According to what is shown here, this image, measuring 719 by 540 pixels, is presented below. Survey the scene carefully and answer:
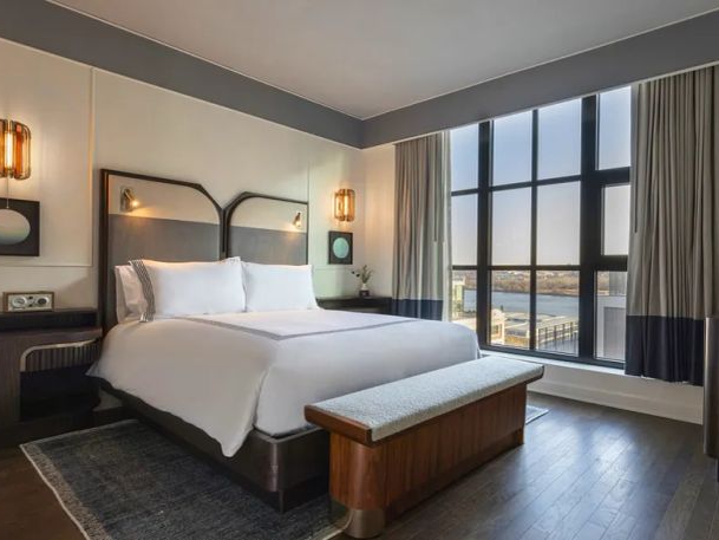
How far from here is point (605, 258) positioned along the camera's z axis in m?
3.69

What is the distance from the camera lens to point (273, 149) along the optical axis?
4494 mm

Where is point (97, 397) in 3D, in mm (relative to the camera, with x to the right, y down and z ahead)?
(-1848, 902, 3153)

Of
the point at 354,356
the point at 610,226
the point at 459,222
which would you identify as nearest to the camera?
the point at 354,356

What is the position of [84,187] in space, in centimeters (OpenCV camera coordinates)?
(-204, -61, 331)

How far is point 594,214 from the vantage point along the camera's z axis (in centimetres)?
376

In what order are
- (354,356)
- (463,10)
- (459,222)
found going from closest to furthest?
(354,356) → (463,10) → (459,222)

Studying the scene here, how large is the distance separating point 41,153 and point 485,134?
3867 mm

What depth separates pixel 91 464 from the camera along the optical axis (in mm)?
2468

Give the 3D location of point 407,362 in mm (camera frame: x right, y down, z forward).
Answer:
(281, 529, 2472)

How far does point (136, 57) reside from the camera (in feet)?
11.6

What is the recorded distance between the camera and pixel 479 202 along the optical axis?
4.60 meters

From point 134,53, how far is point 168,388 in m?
2.72

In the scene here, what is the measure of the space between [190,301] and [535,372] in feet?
8.02

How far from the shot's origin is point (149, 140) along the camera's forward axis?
3629mm

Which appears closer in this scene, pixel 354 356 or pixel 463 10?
pixel 354 356

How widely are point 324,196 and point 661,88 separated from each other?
3.30 meters

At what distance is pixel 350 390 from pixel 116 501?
3.91ft

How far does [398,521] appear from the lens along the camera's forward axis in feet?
6.22

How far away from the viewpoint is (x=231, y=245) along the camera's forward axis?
4.09 meters

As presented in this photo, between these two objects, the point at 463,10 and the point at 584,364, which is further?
the point at 584,364

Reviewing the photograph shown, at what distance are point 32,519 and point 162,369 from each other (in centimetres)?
82

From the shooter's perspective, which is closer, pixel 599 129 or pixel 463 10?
pixel 463 10
